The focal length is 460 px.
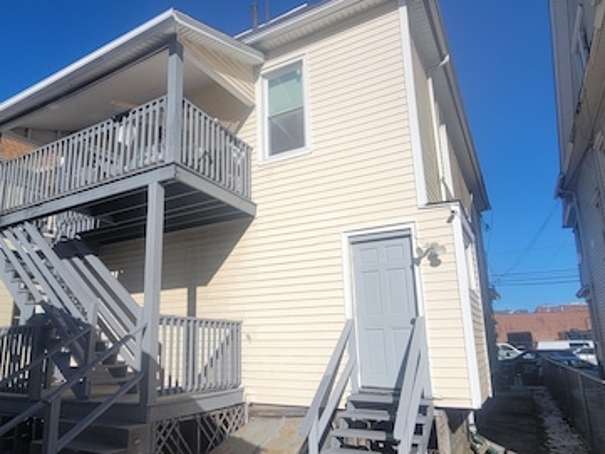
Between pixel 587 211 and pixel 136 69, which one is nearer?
pixel 136 69

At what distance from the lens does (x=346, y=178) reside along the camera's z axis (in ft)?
25.0

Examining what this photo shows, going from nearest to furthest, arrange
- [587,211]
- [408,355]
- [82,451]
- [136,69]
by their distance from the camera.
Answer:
[82,451] → [408,355] → [136,69] → [587,211]

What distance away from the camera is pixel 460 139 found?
1266cm

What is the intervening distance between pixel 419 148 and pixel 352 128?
1162 millimetres

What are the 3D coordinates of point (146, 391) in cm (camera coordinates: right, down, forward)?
(-196, 203, 544)

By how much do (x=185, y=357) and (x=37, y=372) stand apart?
6.80 ft

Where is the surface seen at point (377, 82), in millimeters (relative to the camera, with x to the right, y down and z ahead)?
(1167, -2341, 7794)

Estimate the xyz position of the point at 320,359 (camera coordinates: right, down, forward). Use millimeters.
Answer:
(241, 2046, 7089)

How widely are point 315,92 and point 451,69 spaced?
3367 mm

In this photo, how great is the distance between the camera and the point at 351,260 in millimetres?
7261

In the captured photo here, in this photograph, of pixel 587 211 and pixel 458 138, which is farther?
pixel 587 211

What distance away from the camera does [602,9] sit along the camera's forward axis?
28.9 feet

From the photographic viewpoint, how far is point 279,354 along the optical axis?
7.36 m

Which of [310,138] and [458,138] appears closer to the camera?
[310,138]

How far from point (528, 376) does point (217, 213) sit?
699 inches

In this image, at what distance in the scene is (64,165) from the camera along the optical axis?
24.9 feet

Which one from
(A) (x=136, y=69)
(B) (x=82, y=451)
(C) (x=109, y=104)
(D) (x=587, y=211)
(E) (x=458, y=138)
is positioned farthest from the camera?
(D) (x=587, y=211)

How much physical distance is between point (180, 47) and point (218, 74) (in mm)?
1067

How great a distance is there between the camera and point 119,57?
731 centimetres

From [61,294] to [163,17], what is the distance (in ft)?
14.7

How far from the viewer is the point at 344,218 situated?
7.43 metres

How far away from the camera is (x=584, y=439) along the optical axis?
853 centimetres
